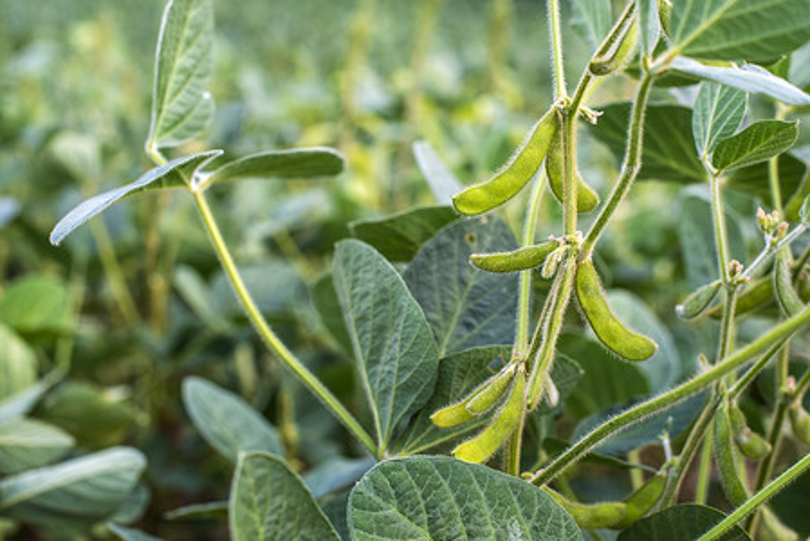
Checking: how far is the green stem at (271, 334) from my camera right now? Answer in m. Depth: 0.516 meters.
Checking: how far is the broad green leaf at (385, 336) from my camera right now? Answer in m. Depth: 0.509 meters.
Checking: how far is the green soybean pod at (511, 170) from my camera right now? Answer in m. Depth: 0.447 meters.
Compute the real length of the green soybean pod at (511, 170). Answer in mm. My estimate is 43 millimeters.
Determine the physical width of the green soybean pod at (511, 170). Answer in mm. Looks like 9 millimeters.
